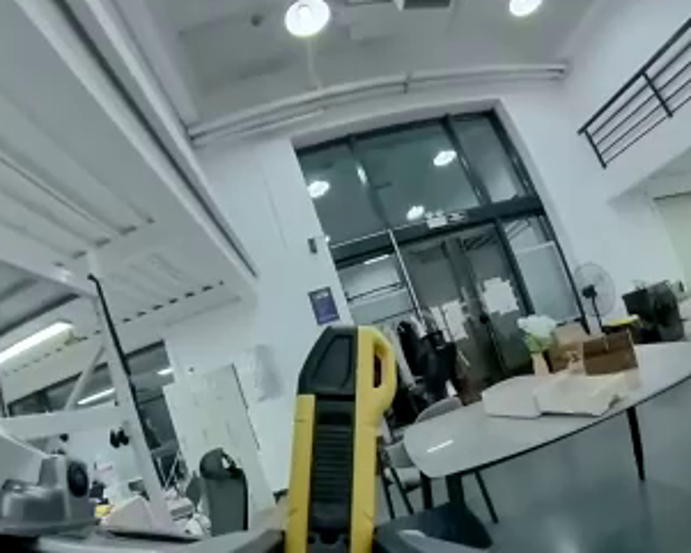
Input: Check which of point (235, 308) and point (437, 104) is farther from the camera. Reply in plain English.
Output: Point (437, 104) is further away.
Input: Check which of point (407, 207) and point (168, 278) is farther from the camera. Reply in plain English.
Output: Point (407, 207) is further away.
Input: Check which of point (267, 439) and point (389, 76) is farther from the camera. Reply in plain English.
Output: Point (389, 76) is further away.
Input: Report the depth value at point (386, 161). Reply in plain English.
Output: About 5.24 metres from the camera.
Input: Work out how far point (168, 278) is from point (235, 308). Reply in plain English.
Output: approx 0.93 metres
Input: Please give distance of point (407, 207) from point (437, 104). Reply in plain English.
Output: They're about 1.73 metres apart.
